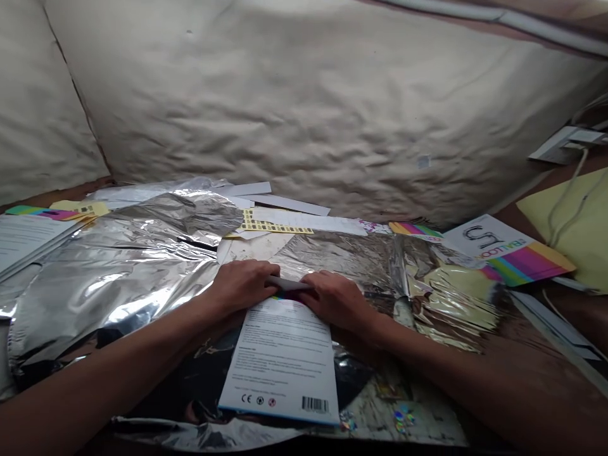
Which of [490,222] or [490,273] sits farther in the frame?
[490,222]

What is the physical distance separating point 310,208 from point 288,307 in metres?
0.414

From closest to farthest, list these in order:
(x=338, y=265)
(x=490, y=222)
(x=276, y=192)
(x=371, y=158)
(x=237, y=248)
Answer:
(x=237, y=248) → (x=338, y=265) → (x=371, y=158) → (x=276, y=192) → (x=490, y=222)

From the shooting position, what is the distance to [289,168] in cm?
55.3

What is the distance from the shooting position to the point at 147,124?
434 mm

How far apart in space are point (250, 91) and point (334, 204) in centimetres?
44.0

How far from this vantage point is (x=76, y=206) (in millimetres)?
404

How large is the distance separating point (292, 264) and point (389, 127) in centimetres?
47.1

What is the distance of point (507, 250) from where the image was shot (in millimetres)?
617

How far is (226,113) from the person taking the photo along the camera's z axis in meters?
0.433

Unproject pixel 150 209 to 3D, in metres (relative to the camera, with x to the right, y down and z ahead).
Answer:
(-0.386, -0.061, 0.448)

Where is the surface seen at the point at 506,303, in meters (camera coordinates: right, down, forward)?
(0.463, 0.233, 0.537)

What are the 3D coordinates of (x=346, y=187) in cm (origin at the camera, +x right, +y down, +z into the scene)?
(12.2, -15.6, 61.0)

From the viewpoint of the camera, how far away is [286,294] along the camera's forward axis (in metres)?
0.356

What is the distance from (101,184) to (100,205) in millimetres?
169

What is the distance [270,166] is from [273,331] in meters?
0.501

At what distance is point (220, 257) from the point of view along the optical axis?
0.396m

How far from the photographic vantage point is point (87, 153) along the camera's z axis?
0.427 m

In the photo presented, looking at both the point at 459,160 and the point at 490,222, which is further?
the point at 490,222

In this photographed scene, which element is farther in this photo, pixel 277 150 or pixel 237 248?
pixel 277 150

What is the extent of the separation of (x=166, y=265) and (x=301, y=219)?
1.335 feet

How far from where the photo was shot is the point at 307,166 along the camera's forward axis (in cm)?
55.0

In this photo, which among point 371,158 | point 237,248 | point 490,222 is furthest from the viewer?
point 490,222
